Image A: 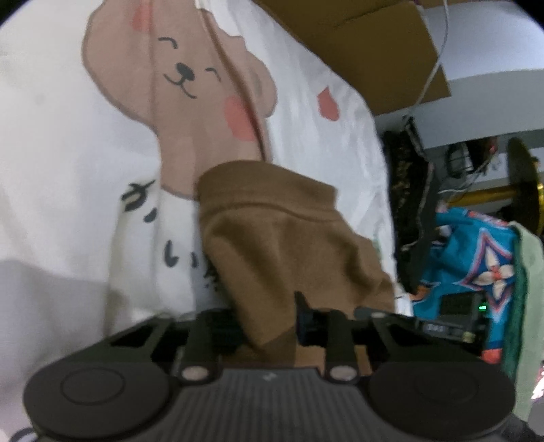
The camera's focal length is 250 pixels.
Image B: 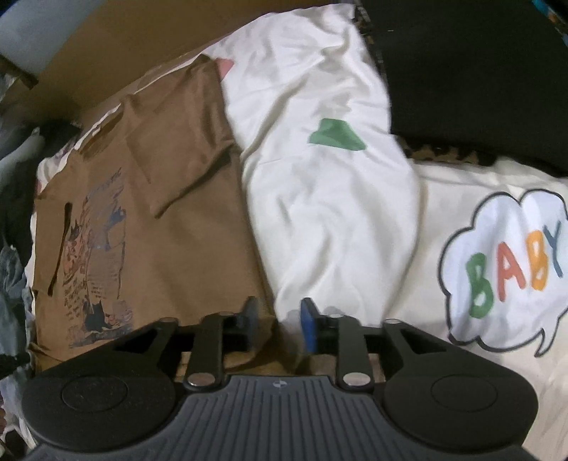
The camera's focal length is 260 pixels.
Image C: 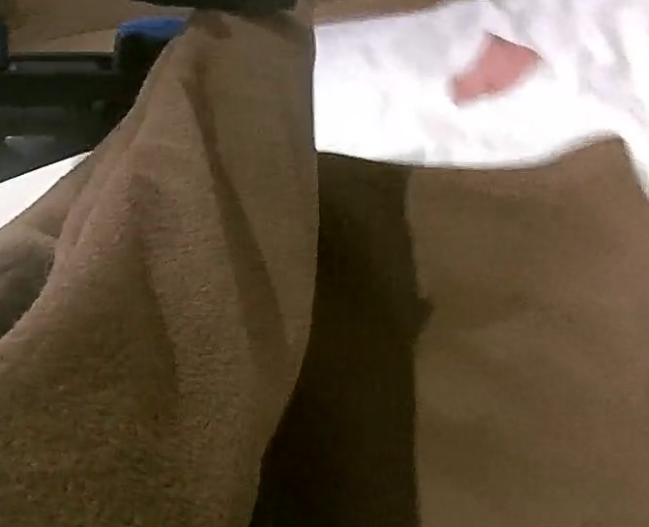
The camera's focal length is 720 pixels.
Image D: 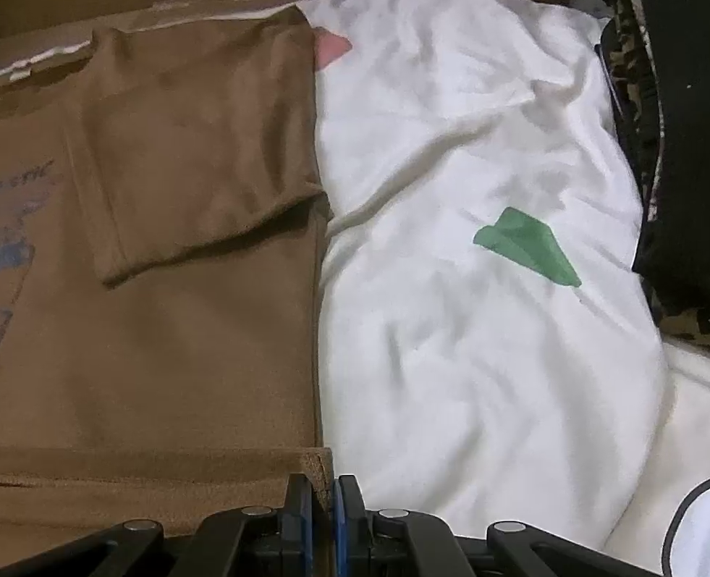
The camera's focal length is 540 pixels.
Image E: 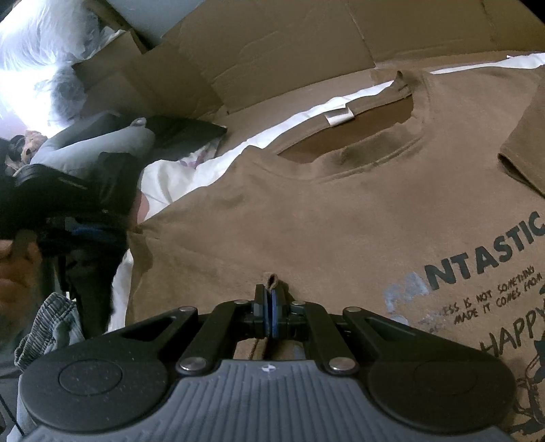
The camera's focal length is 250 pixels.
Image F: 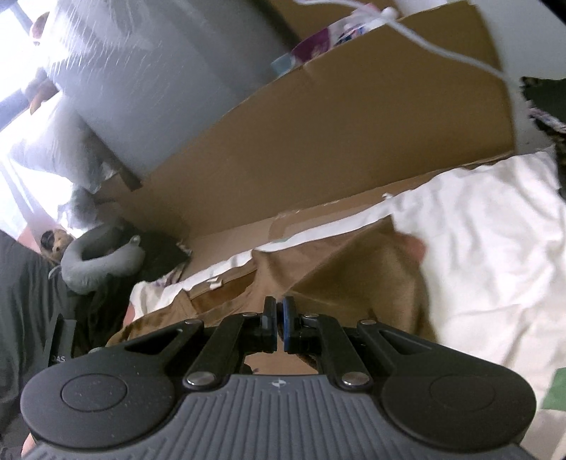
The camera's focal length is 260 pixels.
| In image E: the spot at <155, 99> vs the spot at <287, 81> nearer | The spot at <287, 81> |
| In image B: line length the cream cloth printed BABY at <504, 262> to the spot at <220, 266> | 249mm |
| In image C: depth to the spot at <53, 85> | 194mm |
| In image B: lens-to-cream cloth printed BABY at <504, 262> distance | 155mm |
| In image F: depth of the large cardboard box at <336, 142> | 355mm |
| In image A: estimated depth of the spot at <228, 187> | 128mm |
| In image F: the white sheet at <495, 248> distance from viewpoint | 192mm |
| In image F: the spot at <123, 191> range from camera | 621mm |
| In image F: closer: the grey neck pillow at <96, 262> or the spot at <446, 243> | The spot at <446, 243> |
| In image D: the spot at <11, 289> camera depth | 269mm |
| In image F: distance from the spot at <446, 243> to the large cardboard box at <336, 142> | 210mm |
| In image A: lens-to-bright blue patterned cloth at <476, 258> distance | 459mm |
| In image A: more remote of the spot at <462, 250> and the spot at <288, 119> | The spot at <462, 250> |
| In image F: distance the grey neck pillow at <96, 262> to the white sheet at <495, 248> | 766mm |
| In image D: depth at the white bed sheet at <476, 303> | 238mm |
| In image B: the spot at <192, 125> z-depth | 294mm |
